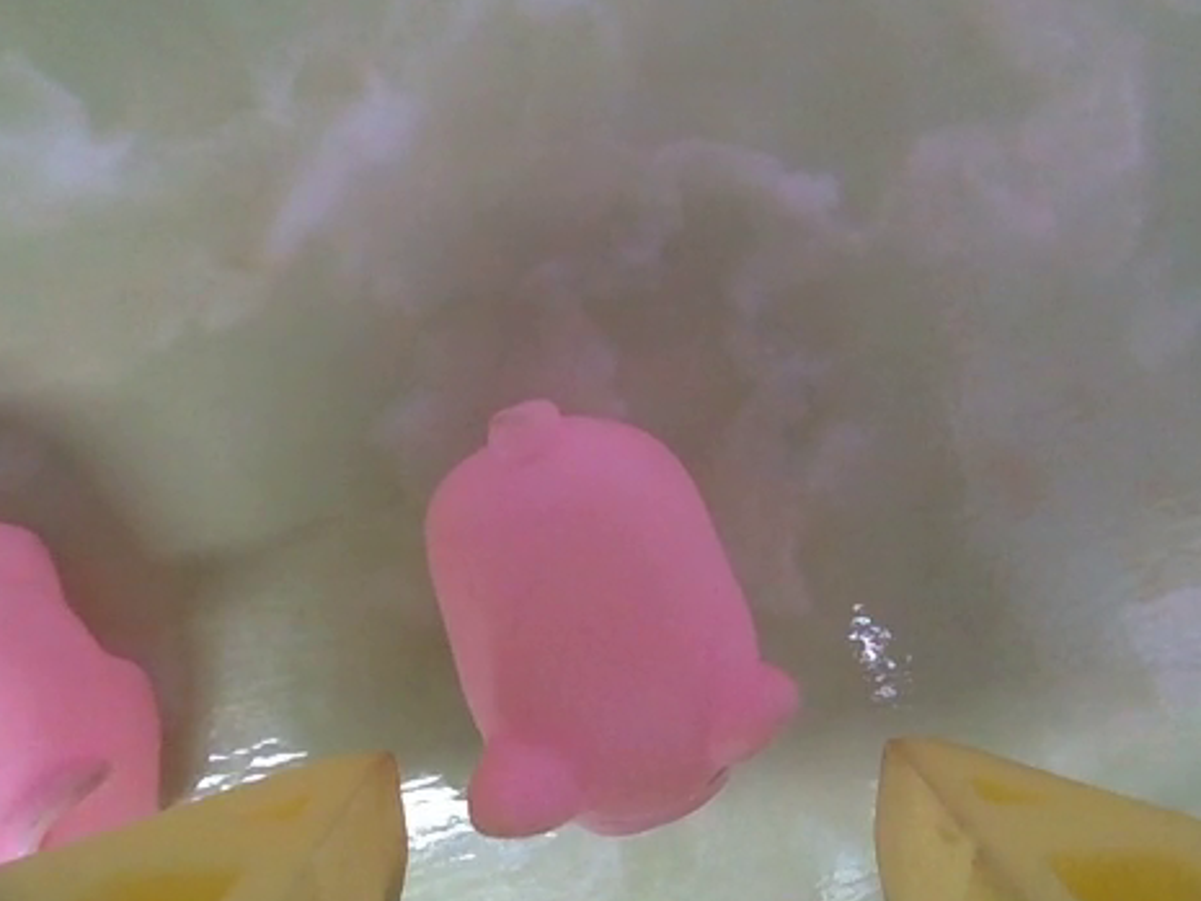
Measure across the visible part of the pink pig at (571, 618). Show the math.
Actual span ≈ 3.0 cm
Edges: (450, 638), (740, 591)
Span in pixels = √((740 - 450)² + (638 - 591)²) = 294 px
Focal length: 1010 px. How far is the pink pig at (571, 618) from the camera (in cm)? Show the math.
Depth = focal length × actual span / span in pixels = 1010 × 3.0 / 294 = 10.3 cm
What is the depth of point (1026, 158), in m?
0.118
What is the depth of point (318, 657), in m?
0.118
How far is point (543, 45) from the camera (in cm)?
11.2
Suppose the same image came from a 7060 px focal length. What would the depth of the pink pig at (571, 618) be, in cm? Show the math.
Depth = focal length × actual span / span in pixels = 7060 × 3.0 / 294 = 72.0 cm
